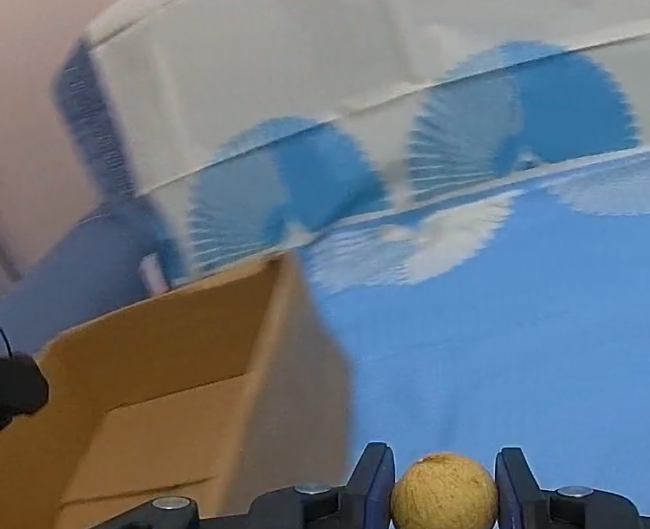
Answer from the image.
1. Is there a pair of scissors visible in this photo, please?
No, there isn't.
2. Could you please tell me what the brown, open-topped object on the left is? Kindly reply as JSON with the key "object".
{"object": "cardboard box"}
3. Report the point-to-point distance between the surface at (335, 285) and the surface at (633, 421).
399 millimeters
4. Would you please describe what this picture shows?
A black gripper holds a round, yellowish-tan object beside an open cardboard box, with blue fabric and a white band of blue shell-like designs behind them.
5. Give me the range from the camera to the surface at (335, 285).
Maybe 721 millimeters.
6. Of the round tan fruit at (444, 506) and the surface at (164, 126), which lies nearer to the camera?
The round tan fruit at (444, 506) sits closer.
7. What's the range from the camera to the surface at (633, 421)?
Its depth is about 377 millimeters.
